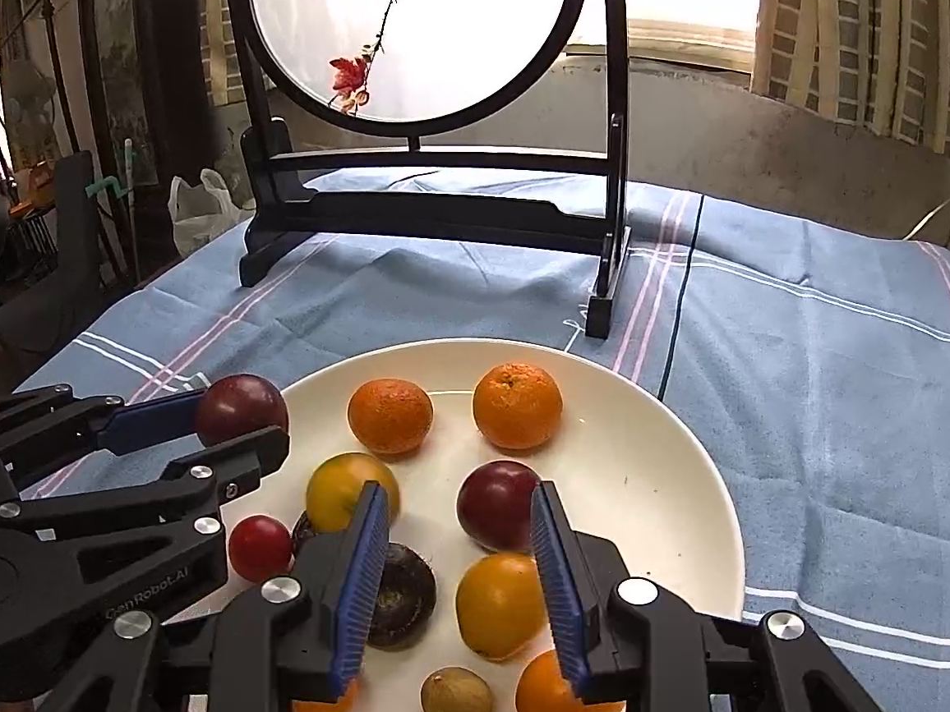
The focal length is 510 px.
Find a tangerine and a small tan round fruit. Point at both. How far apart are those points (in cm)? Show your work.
Tangerine: at (519, 399), depth ≈ 24.5 cm
Small tan round fruit: at (455, 696), depth ≈ 14.7 cm
Gap in the image plane ≈ 10.2 cm
Depth gap = 24.5 - 14.7 = 9.8 cm
Total distance = √(gap in the image plane² + depth gap²) = √(10.2² + 9.8²) = 14.1 cm
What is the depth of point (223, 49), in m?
0.92
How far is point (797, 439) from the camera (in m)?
0.25
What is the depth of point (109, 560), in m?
0.09
